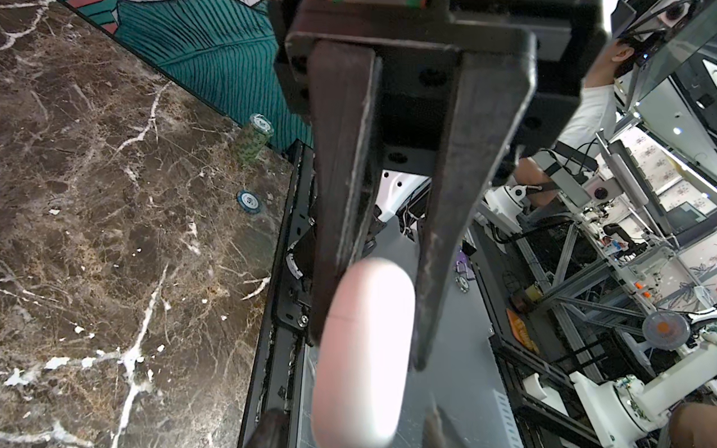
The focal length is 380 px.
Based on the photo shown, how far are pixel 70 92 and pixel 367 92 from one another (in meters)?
0.504

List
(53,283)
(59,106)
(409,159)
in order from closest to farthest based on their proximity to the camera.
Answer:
(409,159) → (53,283) → (59,106)

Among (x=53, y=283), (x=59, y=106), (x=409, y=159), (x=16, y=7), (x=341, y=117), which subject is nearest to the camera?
(x=341, y=117)

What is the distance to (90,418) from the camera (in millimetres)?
284

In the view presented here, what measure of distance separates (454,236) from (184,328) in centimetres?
35.2

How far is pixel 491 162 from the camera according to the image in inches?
3.87

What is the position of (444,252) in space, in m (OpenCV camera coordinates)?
(0.022, 0.007, 0.099)

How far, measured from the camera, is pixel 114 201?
403 millimetres

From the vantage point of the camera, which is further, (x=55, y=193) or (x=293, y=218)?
(x=293, y=218)

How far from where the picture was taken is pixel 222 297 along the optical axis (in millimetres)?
424

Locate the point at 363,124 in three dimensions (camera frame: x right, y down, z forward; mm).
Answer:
(1, -25, 101)

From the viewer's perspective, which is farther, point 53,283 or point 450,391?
point 450,391

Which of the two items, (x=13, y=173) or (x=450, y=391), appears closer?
(x=13, y=173)

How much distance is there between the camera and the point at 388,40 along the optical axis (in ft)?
0.342

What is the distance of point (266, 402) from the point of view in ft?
1.281

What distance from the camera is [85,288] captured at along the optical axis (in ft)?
1.091

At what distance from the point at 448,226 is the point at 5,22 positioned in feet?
1.993

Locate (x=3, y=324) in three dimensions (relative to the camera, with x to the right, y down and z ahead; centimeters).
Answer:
(-26.6, 7.0, 28.0)

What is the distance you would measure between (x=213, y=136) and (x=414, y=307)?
562 mm

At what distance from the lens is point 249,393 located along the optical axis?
385 millimetres

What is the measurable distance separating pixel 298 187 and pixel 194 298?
0.295m

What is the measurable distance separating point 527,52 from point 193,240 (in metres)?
0.423

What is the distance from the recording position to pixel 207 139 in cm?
56.8
